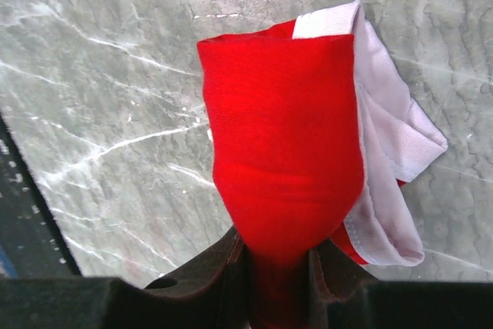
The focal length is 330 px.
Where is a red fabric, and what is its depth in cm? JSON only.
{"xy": [277, 87], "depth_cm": 8.6}
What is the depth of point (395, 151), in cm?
12.5
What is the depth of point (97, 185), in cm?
19.1
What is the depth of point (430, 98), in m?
0.12
